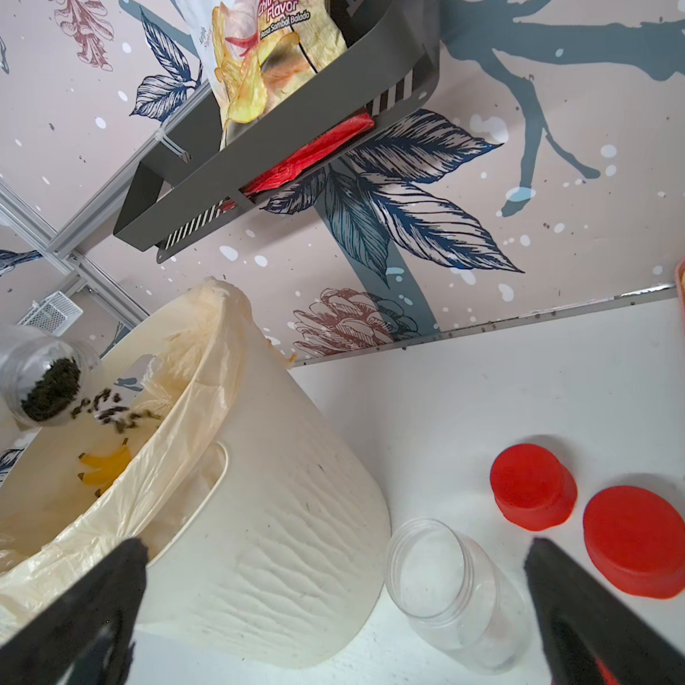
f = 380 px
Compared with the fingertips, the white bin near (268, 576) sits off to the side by 5.2 centimeters to the left.
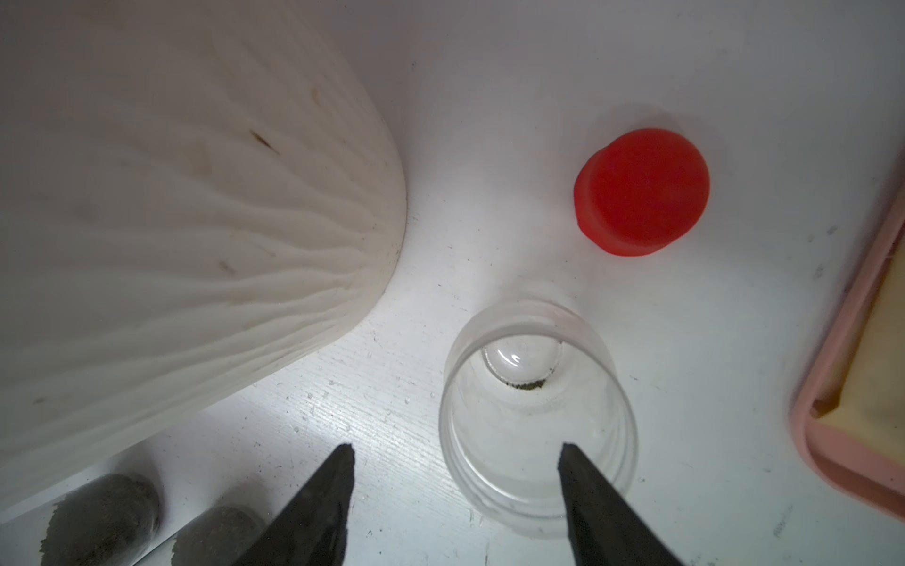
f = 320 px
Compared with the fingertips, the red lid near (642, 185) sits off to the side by 10.8 centimeters to the right.
